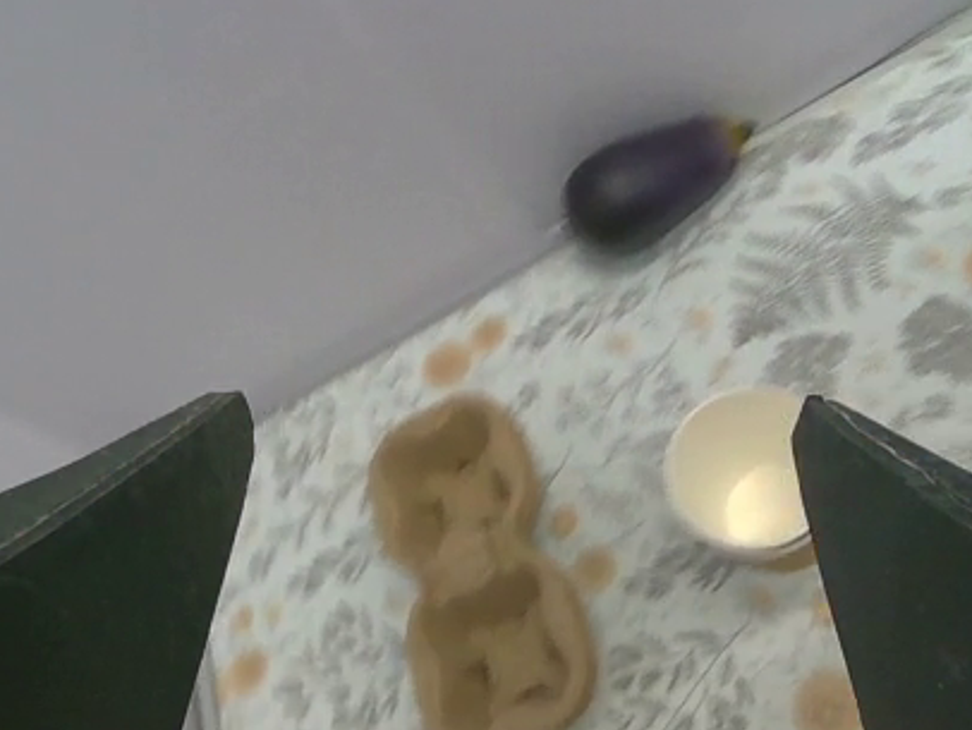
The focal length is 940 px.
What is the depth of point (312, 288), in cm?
70.1
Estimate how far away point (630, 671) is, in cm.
55.4
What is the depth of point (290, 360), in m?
0.750
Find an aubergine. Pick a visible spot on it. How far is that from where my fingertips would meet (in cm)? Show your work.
Where the fingertips would meet: pixel (523, 419), depth: about 14.9 cm
Aubergine: pixel (642, 183), depth: about 64.8 cm
Forward = object depth - fingertip depth = 64.8 - 14.9 = 49.9 cm
Right of the fingertips: about 7.8 cm
Down from the fingertips: about -10.2 cm
Straight-line distance = sqrt(forward^2 + right^2 + down^2) = sqrt(49.9^2 + 7.8^2 + (-10.2)^2) = 51.5 cm
